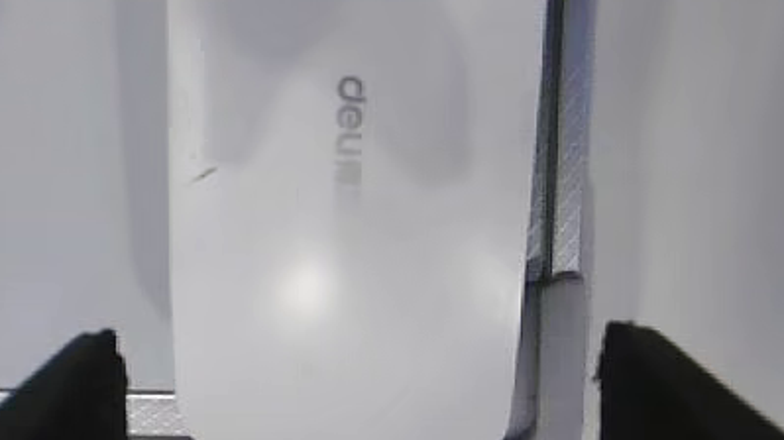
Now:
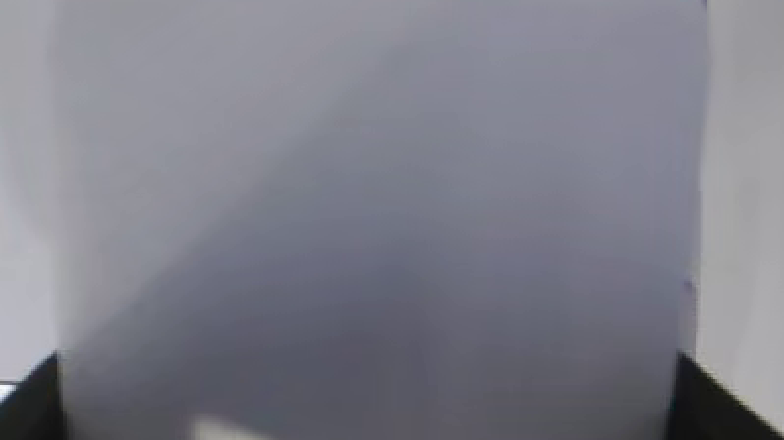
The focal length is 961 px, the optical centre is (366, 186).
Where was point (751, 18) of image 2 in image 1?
[642, 6]
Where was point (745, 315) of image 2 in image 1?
[640, 302]
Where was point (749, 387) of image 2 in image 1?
hidden
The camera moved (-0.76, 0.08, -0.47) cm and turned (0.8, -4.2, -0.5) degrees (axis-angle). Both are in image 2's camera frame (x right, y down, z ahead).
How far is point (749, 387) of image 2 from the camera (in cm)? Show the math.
Same point in image 1: hidden, so can't triangulate
Depth by eye ≈ 21.9 cm
